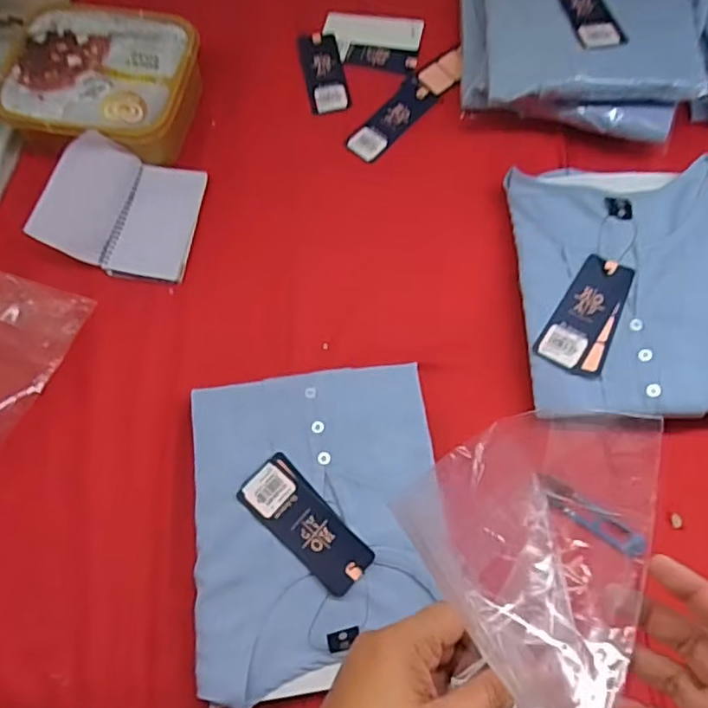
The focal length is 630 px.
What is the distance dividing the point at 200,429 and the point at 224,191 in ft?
0.938

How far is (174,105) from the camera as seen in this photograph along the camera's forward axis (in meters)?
0.679

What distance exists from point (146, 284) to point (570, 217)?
435mm

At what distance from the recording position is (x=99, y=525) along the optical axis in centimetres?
54.8

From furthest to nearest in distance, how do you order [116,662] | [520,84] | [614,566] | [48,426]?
[520,84], [48,426], [116,662], [614,566]

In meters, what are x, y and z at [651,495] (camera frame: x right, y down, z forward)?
(0.173, 0.082, 0.366)

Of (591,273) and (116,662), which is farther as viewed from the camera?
(591,273)

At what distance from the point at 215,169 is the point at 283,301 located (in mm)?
185

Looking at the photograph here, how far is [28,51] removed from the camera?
0.705 meters

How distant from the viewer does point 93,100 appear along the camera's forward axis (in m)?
0.670

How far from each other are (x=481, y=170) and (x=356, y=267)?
7.10 inches

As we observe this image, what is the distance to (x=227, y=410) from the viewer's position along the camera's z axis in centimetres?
55.5

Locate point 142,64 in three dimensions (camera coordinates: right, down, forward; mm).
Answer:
(-231, -316, 686)

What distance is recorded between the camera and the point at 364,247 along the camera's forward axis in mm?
681

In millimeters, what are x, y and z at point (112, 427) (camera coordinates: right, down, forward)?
(-222, 67, 578)

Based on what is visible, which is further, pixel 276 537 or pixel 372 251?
pixel 372 251

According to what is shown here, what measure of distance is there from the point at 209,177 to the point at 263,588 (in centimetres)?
44.1

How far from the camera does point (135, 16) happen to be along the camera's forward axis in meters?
0.714

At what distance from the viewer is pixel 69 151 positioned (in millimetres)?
641

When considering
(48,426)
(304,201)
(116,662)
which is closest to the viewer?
(116,662)

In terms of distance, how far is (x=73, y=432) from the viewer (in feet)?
1.870

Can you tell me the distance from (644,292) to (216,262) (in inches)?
16.75

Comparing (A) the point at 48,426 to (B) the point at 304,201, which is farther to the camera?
(B) the point at 304,201
